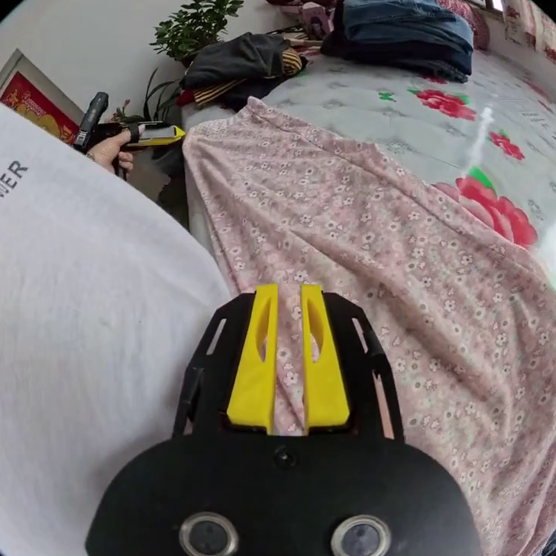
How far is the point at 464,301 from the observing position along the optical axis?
145 mm

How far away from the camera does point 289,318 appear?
7.13 inches

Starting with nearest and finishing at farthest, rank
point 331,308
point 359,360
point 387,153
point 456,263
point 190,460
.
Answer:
point 190,460 < point 359,360 < point 331,308 < point 456,263 < point 387,153

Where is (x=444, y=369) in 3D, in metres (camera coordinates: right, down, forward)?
(0.133, 0.070, 0.130)

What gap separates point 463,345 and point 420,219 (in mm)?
124

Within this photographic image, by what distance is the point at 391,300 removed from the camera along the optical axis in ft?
0.53

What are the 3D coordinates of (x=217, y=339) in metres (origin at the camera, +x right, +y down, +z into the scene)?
(-0.025, 0.025, 0.083)

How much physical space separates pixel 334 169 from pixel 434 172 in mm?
135

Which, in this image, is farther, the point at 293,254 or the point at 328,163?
the point at 328,163

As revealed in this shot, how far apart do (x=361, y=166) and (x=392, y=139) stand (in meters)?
0.10

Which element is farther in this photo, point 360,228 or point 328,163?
point 328,163

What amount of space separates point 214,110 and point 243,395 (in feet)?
2.10

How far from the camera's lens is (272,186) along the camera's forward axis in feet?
0.83

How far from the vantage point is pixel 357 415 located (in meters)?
0.06

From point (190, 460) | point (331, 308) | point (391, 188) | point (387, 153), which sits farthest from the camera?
point (387, 153)

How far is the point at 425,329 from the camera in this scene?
143 mm

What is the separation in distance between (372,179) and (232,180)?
179 mm

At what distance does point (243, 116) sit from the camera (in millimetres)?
371

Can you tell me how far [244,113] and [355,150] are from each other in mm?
280

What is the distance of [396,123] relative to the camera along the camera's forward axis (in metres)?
0.27

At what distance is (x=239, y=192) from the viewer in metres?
0.26

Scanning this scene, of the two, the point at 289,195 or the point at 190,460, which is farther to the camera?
the point at 289,195

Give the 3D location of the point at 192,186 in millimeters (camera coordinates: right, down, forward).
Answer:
(-134, -145, 309)
